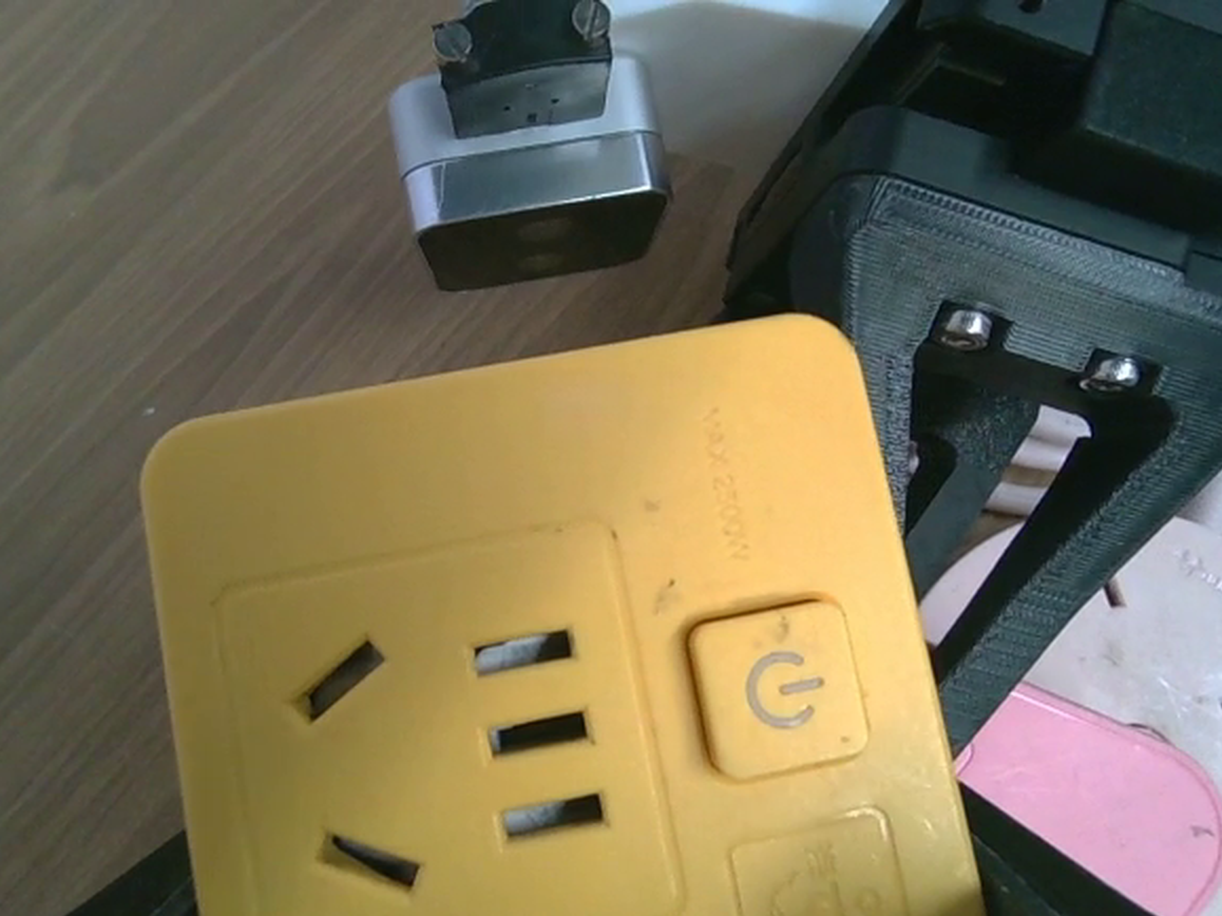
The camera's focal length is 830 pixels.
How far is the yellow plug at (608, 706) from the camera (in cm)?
6.6
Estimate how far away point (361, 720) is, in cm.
6.4
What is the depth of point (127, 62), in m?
0.235
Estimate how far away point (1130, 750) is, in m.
0.153
